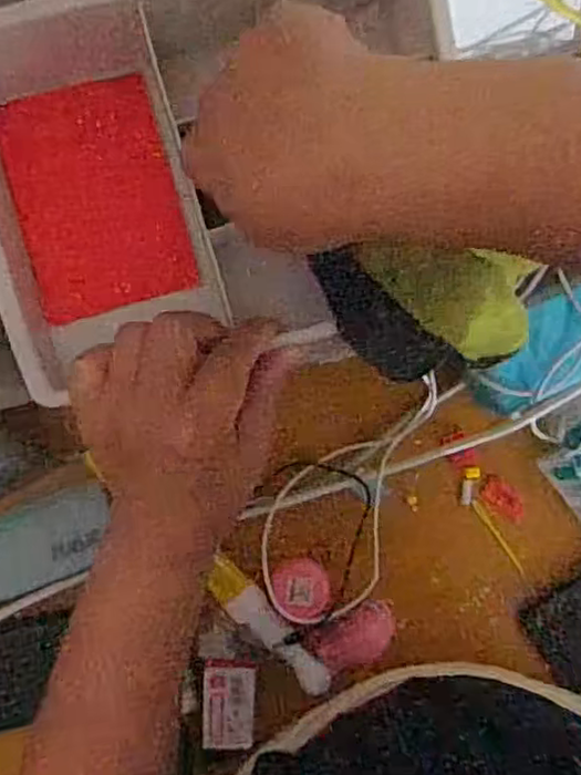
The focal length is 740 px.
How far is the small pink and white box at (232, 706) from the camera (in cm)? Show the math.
Opposite edges: (230, 662), (227, 751)
Real size ≈ 6.6 cm
Size in pixels = √((230 - 227)² + (751 - 662)²) = 89 px
Distance = focal length · real size / size in pixels = 740 · 6.6 / 89 = 54.9 cm
